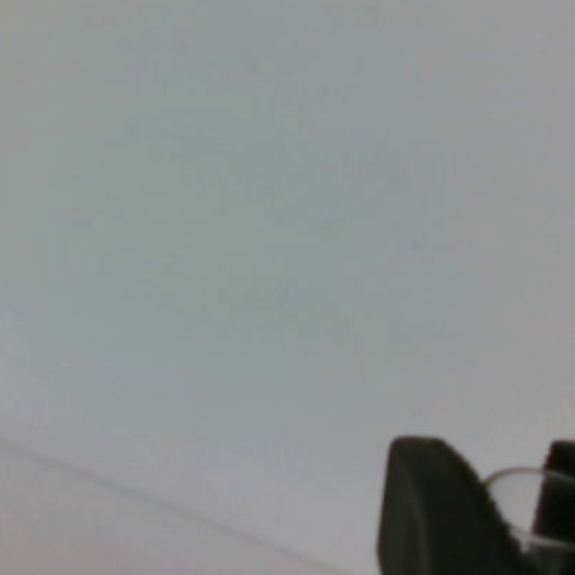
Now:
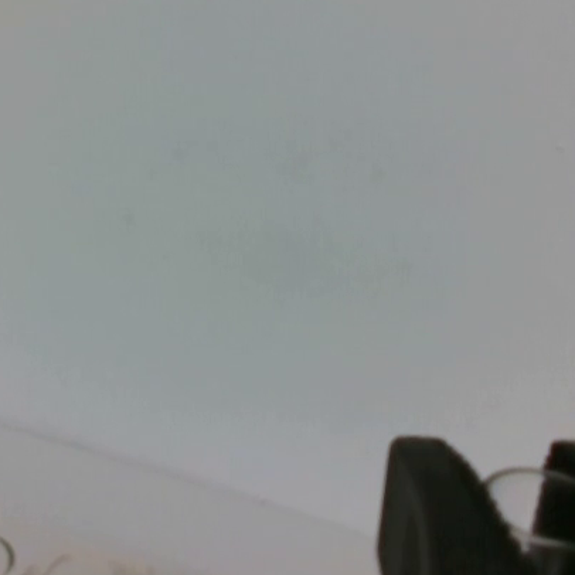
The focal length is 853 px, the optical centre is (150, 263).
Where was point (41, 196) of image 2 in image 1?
[86, 241]
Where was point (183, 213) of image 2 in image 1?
[223, 266]
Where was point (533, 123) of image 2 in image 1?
[572, 204]
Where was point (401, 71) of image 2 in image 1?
[444, 146]
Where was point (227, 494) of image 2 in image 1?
[253, 541]
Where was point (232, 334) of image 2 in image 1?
[266, 386]
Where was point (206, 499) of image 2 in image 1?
[232, 544]
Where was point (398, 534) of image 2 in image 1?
on the gripper
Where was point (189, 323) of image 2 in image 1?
[223, 372]
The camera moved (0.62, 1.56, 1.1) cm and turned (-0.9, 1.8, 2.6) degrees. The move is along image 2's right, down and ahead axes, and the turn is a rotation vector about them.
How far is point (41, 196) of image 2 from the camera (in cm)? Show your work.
Match in image 1: (86, 241)
Lens distortion: small
Corrected for the turn = (86, 241) rotated by (0.9, -1.8, -2.6) degrees = (58, 231)
Disparity in y = 231 - 196 = 35 px
Pixels from centre = 231 - 263 = -32 px
Depth = (focal length * move down - pixels from centre * move ahead) / disparity = (853 * 1.56 - (-32) * 1.1) / 35 = (1330.68 - (-35.2)) / 35 = 1365.88 / 35 = 39.0 cm
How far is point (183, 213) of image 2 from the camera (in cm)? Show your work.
Match in image 1: (223, 266)
Lens distortion: small
Corrected for the turn = (223, 266) rotated by (0.9, -1.8, -2.6) degrees = (196, 250)
Disparity in y = 250 - 213 = 37 px
Pixels from centre = 250 - 263 = -13 px
Depth = (focal length * move down - pixels from centre * move ahead) / disparity = (853 * 1.56 - (-13) * 1.1) / 37 = (1330.68 - (-14.3)) / 37 = 1344.98 / 37 = 36.4 cm
